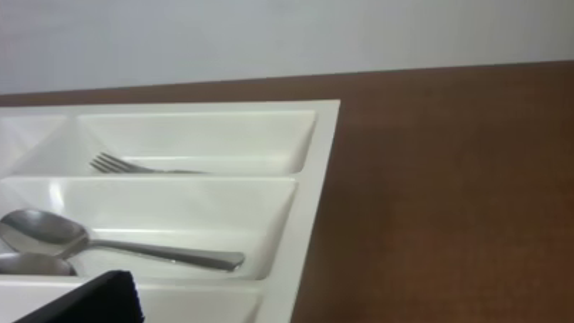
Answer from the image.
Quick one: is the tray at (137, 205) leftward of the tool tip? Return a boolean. true
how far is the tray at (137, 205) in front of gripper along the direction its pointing Approx. 229 mm.
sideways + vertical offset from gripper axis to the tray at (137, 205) Left 171 mm, then down 136 mm.
